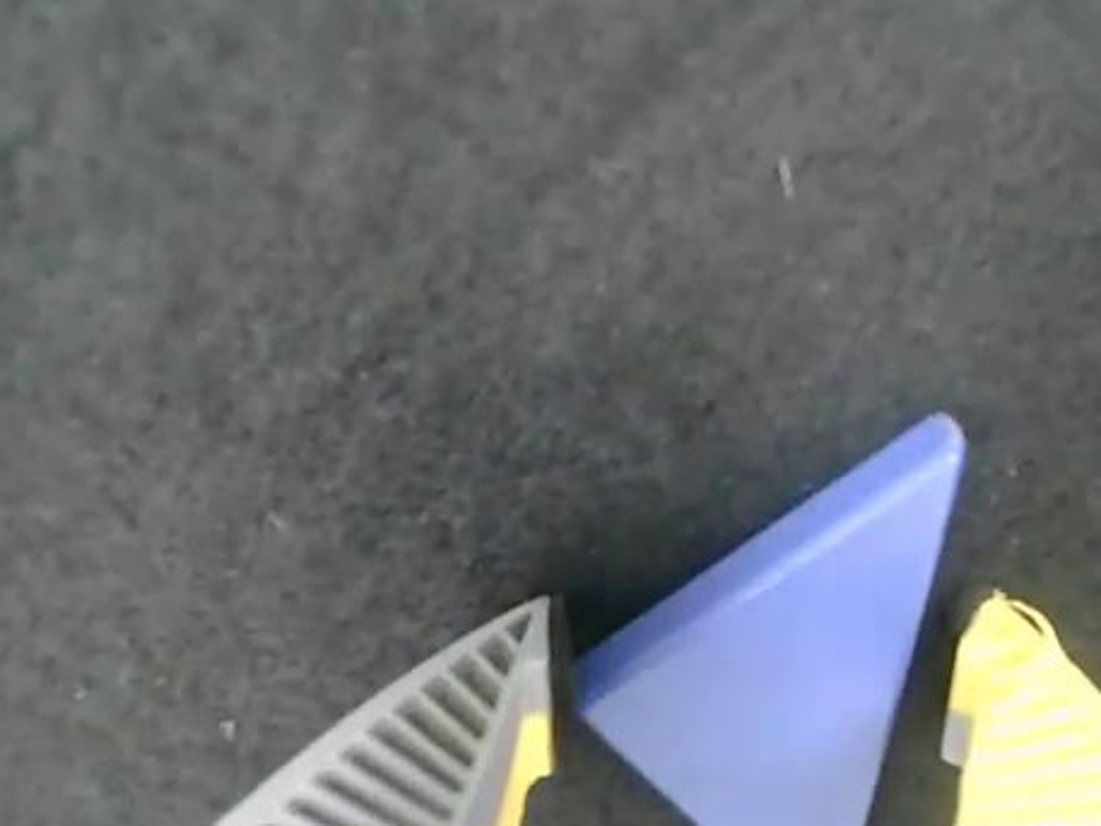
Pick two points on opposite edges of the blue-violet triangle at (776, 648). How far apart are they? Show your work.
True size ≈ 2.8 cm
Edges: (645, 612), (902, 684)
Apparent size = √((902 − 645)² + (684 − 612)²) = 267 px
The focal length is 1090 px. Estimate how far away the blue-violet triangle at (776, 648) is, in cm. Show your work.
Distance = focal length × true size / apparent size = 1090 × 2.8 / 267 = 11.4 cm
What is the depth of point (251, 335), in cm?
10.6
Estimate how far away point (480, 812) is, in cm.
9.6
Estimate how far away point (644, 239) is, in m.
0.102
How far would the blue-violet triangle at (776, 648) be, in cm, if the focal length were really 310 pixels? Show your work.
Distance = focal length × true size / apparent size = 310 × 2.8 / 267 = 3.3 cm
